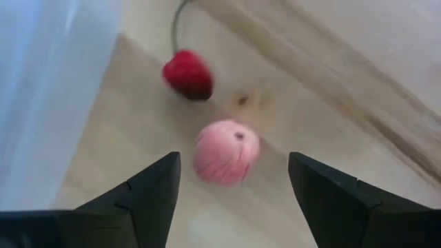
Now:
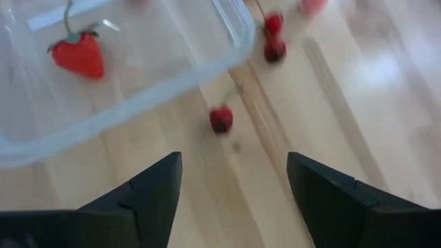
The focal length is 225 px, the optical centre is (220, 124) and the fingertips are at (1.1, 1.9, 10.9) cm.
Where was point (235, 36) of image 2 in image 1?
out of view
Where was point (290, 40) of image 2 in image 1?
out of view
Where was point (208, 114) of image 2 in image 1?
[163, 74]
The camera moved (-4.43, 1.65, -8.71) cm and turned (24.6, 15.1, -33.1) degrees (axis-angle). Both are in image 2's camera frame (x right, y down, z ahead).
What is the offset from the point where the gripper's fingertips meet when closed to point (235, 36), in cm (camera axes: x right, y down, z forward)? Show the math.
Match in image 1: out of view, so can't triangulate
Estimated depth ≈ 21.6 cm
Right of the camera ≈ 1.5 cm
Down from the camera ≈ -8.6 cm
From the fingertips = (right, down, depth) - fingertips = (1.5, -8.6, 21.6) - (1.1, 1.9, 10.9) = (0.4, -10.5, 10.7) cm
Is that point where the fingertips would close? no
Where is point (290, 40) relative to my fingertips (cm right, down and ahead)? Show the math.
Match in image 1: out of view, so can't triangulate
Estimated depth ≈ 22.5 cm
Right of the camera = (x - centre x) * depth / focal length = (290 - 220) * 22.5 / 225 = 7.0 cm
Down from the camera = (y - centre y) * depth / focal length = (40 - 124) * 22.5 / 225 = -8.4 cm
From the fingertips = (right, down, depth) - fingertips = (7.0, -8.4, 22.5) - (1.1, 1.9, 10.9) = (5.9, -10.3, 11.6) cm
Is that point where the fingertips would close? no
